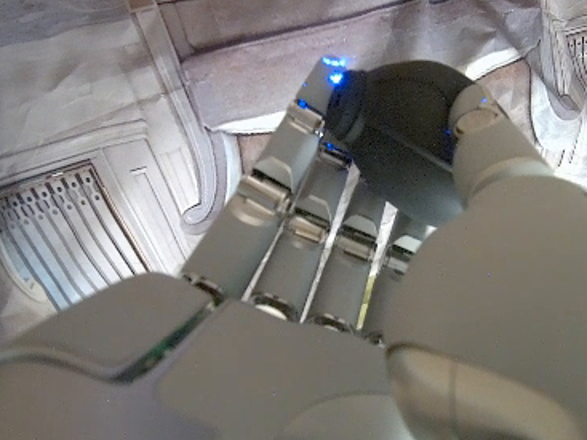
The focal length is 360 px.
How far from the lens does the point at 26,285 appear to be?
1.442 ft

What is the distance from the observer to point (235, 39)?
42.8 cm

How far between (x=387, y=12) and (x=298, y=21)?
134 millimetres

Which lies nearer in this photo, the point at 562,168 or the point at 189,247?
the point at 189,247

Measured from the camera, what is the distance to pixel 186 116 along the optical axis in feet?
1.421

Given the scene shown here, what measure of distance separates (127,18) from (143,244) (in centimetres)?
22.5

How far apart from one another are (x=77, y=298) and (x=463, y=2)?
633 mm

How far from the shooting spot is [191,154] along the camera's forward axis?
0.455 meters

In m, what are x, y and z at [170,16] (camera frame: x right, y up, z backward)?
(-0.122, 0.194, -0.414)

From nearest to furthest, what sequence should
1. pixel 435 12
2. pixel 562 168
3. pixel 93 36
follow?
pixel 93 36 < pixel 435 12 < pixel 562 168

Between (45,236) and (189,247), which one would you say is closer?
(45,236)

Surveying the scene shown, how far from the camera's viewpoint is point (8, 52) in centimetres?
39.8

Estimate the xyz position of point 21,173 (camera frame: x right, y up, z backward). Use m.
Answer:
(-0.261, 0.040, -0.414)

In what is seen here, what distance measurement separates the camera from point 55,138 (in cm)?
41.2

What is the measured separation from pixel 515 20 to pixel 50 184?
65.9cm

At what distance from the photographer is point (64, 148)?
415 mm

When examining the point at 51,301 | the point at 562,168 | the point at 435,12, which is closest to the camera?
the point at 51,301

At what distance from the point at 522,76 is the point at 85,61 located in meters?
0.605

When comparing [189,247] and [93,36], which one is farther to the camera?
[189,247]

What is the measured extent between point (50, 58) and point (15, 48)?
0.027 metres

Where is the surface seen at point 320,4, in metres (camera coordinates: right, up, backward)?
(0.037, 0.241, -0.448)

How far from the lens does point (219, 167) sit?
48.8 centimetres

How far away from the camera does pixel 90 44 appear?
0.405 meters
